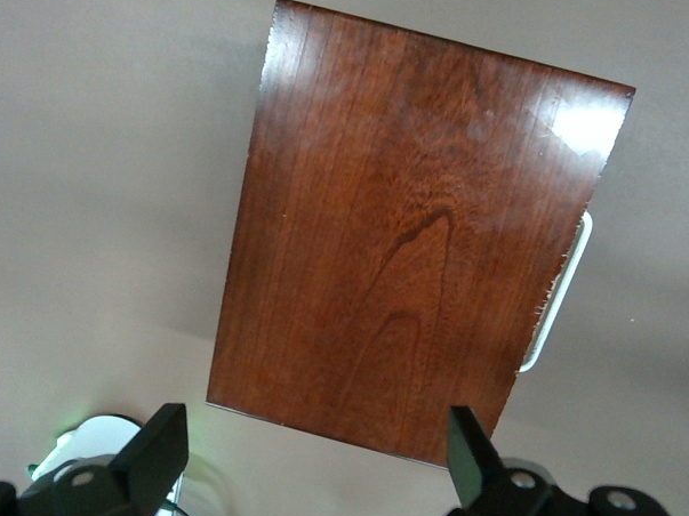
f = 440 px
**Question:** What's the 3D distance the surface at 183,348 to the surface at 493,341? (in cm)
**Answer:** 45.5

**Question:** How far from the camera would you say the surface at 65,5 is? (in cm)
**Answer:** 52.8

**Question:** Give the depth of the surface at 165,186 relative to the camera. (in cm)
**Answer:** 57.7

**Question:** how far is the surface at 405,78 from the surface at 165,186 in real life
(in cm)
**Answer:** 38.2

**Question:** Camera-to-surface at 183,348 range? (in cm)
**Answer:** 64.0

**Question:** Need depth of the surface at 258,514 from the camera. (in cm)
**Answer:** 71.1

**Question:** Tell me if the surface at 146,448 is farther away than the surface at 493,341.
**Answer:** no

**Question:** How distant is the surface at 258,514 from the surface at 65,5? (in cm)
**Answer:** 76.7

